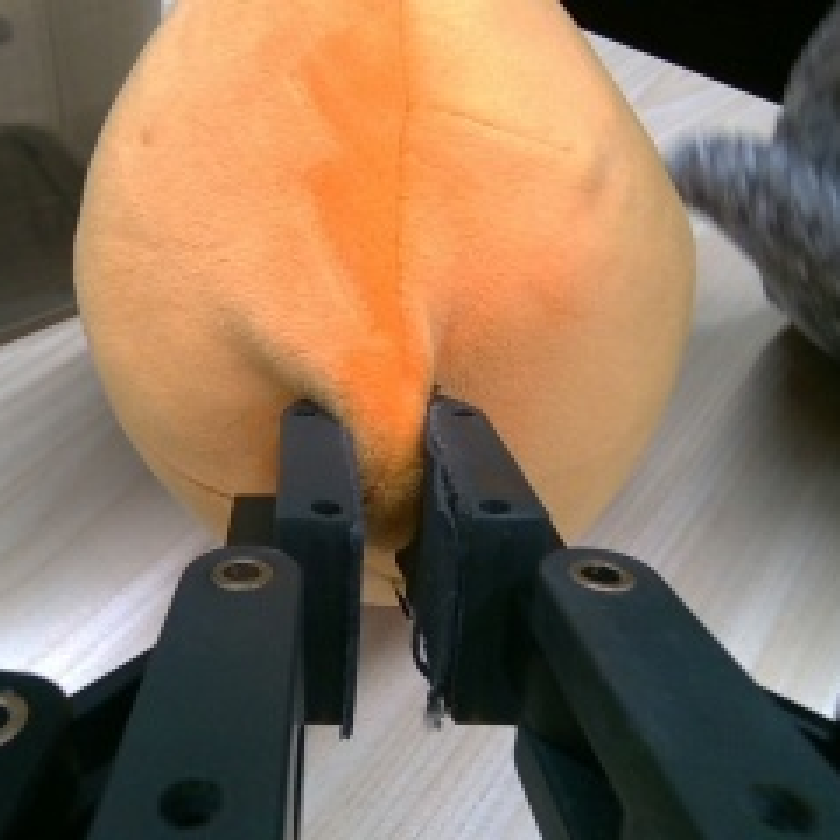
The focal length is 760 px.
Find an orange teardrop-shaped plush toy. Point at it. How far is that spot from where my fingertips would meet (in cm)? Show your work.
Where the fingertips would meet: at (376, 470), depth ≈ 11.4 cm
Orange teardrop-shaped plush toy: at (386, 229), depth ≈ 11.2 cm
Forward = object depth − fingertip depth = 11.2 − 11.4 = -0.2 cm
Right of the fingertips ≈ 0.1 cm
Down from the fingertips ≈ -3.6 cm
Straight-line distance = √(forward² + right² + down²) = √((-0.2)² + 0.1² + (-3.6)²) = 3.6 cm
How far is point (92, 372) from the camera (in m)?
0.227
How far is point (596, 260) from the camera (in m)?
0.116
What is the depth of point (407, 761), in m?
0.164
